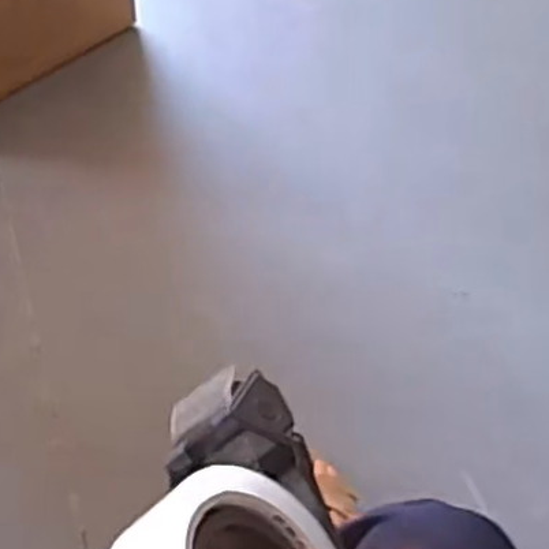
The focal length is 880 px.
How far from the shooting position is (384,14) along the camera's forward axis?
1.494m

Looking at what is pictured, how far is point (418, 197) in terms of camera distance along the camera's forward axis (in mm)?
1214

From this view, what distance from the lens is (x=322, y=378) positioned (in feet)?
3.779

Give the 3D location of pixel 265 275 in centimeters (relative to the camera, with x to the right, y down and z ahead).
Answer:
(-1.5, 0.0, 118.3)

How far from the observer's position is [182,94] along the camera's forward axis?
1348mm

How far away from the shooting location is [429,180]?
48.36 inches

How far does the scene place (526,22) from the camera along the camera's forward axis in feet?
4.807

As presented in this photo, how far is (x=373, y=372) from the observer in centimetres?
115.3

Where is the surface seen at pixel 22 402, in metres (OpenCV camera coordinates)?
(-0.315, 0.160, 1.070)

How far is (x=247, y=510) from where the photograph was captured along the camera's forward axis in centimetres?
42.8

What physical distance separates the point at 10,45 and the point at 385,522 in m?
0.997

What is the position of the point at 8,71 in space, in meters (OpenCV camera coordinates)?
(-0.403, -0.309, 1.287)

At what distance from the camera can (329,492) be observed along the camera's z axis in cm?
93.2

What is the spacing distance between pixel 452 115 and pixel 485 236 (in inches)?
8.69
